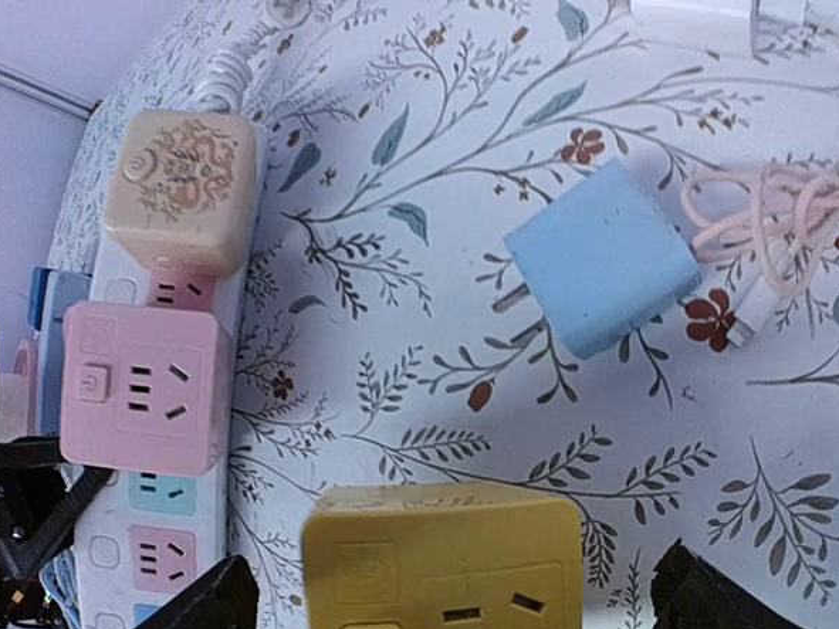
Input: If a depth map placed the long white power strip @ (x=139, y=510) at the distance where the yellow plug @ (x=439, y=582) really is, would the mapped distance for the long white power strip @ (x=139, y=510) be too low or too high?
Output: Too low.
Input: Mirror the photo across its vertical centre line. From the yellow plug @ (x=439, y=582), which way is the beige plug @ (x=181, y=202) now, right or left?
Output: Right.
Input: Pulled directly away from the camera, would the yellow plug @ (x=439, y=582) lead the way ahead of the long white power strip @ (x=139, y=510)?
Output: No.
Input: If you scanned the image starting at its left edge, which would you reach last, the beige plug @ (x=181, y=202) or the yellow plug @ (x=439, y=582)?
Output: The yellow plug.
